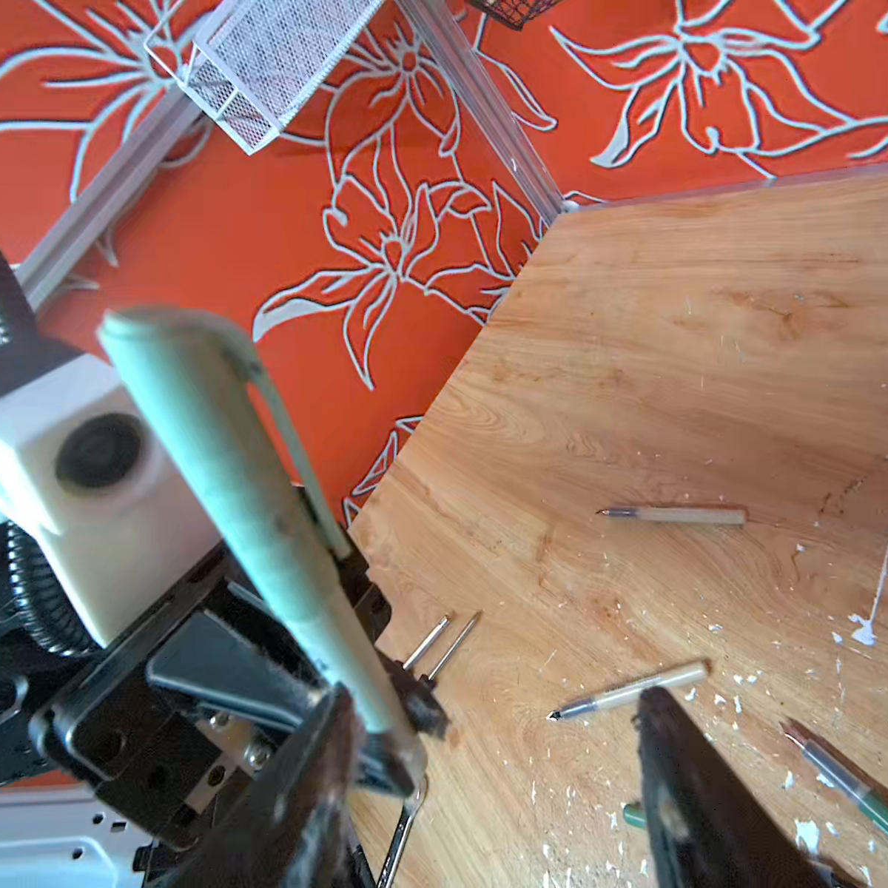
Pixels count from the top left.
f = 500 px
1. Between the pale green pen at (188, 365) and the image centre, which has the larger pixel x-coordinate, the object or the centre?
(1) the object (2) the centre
2
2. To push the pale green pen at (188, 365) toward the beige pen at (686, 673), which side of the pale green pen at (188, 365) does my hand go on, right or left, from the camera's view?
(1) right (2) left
2
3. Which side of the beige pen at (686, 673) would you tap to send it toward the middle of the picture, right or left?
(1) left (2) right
2
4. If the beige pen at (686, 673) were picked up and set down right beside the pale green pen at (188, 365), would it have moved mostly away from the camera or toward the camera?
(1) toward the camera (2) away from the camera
1
